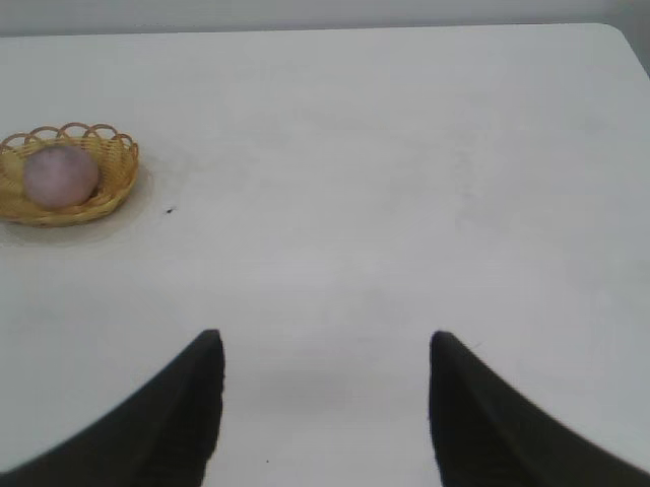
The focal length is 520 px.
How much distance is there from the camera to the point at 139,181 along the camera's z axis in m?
0.49

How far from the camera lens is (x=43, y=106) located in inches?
22.54

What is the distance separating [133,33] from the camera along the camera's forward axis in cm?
66.3

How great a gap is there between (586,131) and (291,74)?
1.018ft

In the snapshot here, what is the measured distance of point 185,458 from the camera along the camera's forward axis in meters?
0.09

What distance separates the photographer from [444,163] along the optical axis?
480 millimetres

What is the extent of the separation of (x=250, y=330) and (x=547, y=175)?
0.29 m

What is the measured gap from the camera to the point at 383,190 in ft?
1.51

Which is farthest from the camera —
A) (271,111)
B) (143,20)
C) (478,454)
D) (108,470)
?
(143,20)

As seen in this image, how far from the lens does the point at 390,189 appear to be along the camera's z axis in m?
0.46

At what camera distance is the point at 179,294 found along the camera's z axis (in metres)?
0.40

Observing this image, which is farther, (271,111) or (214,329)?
(271,111)

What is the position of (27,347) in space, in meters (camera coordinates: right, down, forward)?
(-0.216, 0.083, 0.378)

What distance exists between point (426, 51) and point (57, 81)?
16.68 inches

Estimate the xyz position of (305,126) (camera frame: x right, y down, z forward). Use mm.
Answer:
(-23, -107, 526)

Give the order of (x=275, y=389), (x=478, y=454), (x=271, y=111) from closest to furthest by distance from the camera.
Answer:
(x=478, y=454), (x=275, y=389), (x=271, y=111)

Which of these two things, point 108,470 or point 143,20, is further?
point 143,20

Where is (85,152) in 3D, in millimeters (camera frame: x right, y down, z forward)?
(-211, -69, 457)

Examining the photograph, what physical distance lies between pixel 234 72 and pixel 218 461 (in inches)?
16.77

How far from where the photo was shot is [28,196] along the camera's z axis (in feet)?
1.44

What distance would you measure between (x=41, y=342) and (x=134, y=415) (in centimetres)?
34.8

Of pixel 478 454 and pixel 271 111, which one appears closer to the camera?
pixel 478 454

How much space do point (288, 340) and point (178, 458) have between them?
28.4 cm
